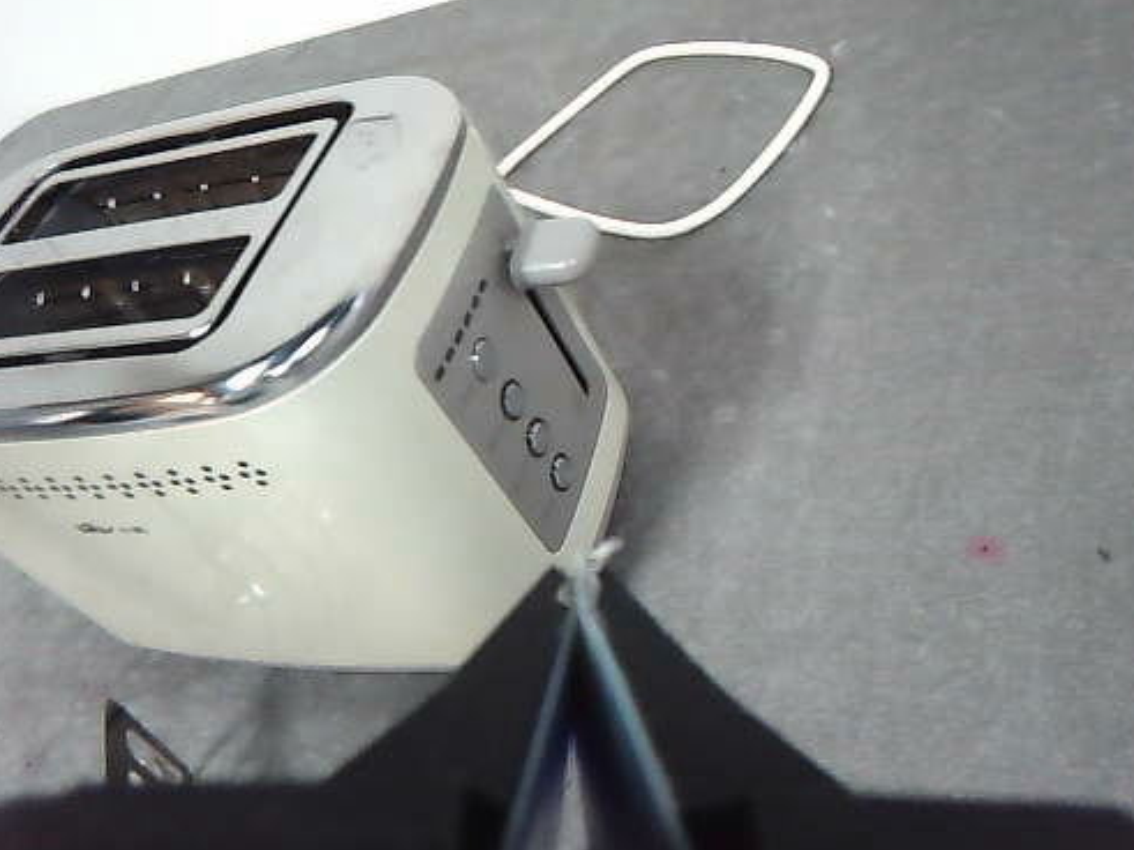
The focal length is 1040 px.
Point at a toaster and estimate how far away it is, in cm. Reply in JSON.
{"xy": [250, 370], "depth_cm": 28.1}
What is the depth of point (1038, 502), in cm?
36.9
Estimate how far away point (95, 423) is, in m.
0.30
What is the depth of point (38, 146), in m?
0.99
